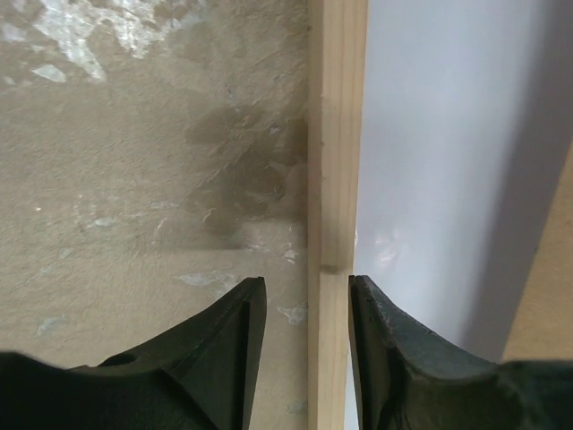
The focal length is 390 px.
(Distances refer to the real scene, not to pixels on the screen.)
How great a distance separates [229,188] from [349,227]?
1.99 inches

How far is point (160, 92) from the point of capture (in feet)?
0.449

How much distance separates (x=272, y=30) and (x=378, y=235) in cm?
9.7

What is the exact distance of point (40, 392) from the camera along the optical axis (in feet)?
0.131

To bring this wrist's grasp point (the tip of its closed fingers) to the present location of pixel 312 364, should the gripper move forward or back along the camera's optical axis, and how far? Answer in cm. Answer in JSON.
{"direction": "forward", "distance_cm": 4.7}

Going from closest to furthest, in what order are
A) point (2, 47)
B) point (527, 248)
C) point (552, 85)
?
point (2, 47)
point (552, 85)
point (527, 248)

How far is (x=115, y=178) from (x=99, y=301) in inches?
2.17

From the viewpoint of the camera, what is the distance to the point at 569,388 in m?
0.029

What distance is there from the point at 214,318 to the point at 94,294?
0.289 ft

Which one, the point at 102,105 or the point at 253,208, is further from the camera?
the point at 253,208

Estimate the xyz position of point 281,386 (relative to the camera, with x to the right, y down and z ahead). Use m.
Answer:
(-0.002, 0.093, 0.209)

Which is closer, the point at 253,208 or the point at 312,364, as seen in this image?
the point at 253,208

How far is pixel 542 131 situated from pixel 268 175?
0.128 meters

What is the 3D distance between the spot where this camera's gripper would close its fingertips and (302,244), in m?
0.028

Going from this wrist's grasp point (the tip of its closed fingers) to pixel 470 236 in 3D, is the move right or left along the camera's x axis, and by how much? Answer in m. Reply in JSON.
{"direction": "right", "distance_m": 0.084}

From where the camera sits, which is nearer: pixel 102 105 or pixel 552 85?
pixel 102 105

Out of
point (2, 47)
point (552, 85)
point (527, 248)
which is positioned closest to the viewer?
point (2, 47)

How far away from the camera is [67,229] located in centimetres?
15.2

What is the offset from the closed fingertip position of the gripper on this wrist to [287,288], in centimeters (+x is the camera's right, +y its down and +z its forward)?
(-0.8, 0.8, 3.3)

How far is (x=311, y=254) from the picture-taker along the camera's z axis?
172mm

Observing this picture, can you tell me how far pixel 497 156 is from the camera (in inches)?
6.61

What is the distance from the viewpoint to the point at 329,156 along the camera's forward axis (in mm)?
144

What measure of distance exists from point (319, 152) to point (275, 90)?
2.8 cm

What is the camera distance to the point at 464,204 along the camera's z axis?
0.176 metres

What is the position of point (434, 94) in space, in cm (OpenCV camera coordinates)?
(6.1, -4.9, 15.2)

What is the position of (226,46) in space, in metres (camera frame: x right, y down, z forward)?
(-0.020, -0.057, 0.134)

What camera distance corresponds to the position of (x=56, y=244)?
0.153m
